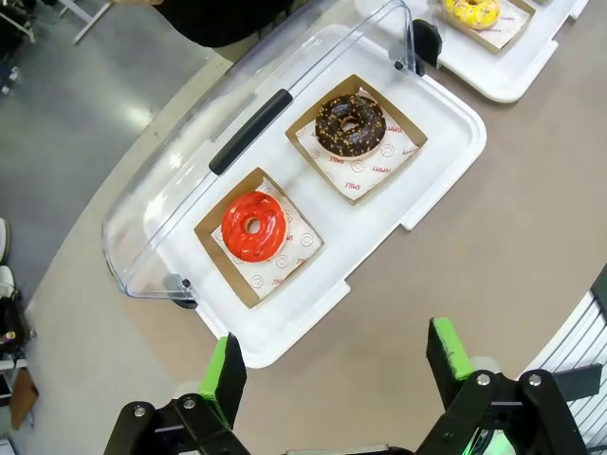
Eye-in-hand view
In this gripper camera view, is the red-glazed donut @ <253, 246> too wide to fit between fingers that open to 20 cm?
nope
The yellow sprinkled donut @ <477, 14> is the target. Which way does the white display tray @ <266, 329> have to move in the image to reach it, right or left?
right
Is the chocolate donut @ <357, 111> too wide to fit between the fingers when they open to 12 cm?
nope
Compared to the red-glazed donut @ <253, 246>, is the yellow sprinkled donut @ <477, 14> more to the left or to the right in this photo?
right
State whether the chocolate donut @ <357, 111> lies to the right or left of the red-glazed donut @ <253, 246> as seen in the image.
right
